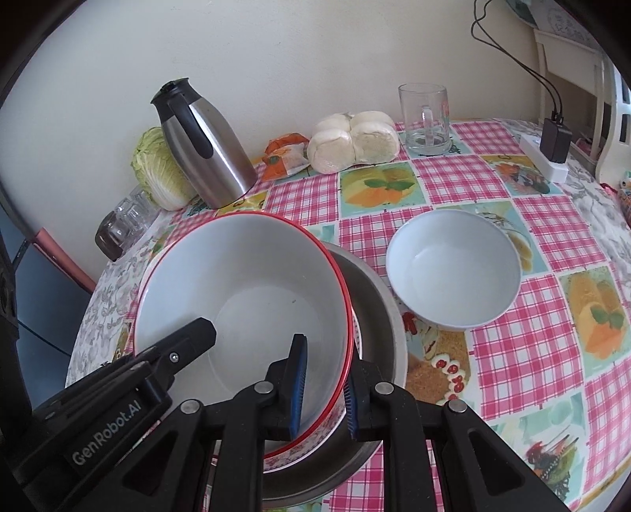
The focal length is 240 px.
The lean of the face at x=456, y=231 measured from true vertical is 41°.
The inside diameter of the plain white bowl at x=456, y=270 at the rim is 10.3cm.
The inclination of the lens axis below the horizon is 47°.
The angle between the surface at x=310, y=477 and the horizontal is 21°.
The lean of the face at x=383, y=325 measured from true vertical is 67°.
